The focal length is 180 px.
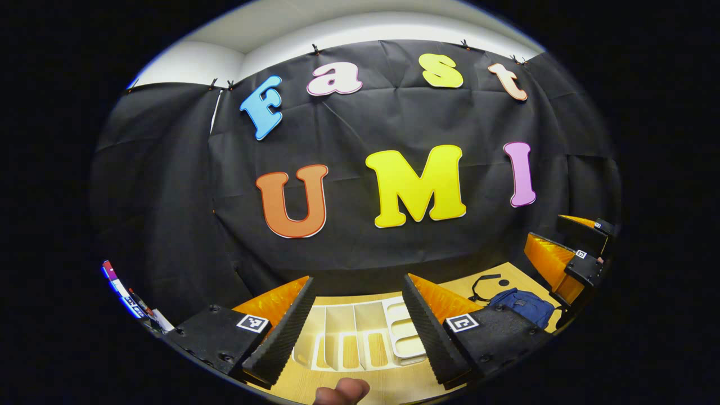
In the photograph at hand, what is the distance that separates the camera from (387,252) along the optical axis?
621 millimetres

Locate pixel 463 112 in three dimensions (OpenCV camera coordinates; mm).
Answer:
(389, -389, 498)

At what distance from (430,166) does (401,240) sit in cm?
30.7

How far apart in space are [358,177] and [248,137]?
0.480 m

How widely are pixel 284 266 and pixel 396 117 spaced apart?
2.515 ft

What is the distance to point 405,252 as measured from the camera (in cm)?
62.0

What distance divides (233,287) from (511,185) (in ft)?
4.201

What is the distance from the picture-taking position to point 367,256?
62.5 centimetres

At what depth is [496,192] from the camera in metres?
0.537

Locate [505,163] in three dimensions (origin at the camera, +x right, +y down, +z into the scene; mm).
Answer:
(565, -181, 502)

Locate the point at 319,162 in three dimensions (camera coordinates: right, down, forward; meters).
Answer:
(-0.134, -0.159, 0.573)

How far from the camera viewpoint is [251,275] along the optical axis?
25.71 inches

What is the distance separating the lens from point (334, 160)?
22.39 inches

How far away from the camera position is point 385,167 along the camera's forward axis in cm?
55.5

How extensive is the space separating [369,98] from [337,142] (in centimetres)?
21.7

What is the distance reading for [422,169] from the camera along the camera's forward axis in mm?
556

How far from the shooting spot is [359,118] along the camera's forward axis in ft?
1.747

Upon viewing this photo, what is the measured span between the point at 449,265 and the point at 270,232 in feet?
2.389
